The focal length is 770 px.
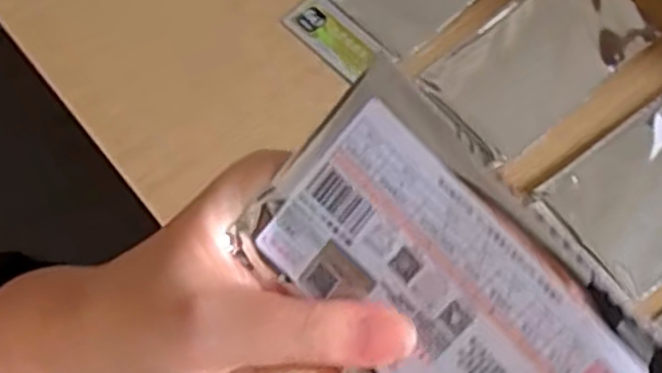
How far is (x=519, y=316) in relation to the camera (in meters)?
0.196

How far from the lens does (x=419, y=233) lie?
20.8cm

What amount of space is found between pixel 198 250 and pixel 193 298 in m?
0.016

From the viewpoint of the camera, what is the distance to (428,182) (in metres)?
0.206

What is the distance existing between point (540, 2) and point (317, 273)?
0.908ft

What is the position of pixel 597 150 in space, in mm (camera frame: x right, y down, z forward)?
(135, -19, 382)

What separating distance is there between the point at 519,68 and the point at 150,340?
0.868 ft

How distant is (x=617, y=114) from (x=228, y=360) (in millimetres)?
263

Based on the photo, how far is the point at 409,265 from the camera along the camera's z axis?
0.211m

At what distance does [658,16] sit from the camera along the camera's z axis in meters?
0.418

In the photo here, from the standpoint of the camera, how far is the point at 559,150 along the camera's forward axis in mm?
386

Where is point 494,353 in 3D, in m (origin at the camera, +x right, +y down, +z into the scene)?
(0.043, 0.044, 0.199)

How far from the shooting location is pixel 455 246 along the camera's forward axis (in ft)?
0.667

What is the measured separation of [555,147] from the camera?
1.267 ft

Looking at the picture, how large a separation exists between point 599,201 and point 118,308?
238 millimetres

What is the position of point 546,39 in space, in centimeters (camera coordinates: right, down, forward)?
(12.0, -8.2, 42.7)

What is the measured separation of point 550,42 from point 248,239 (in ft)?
0.849

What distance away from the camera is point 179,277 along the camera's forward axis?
0.224 m
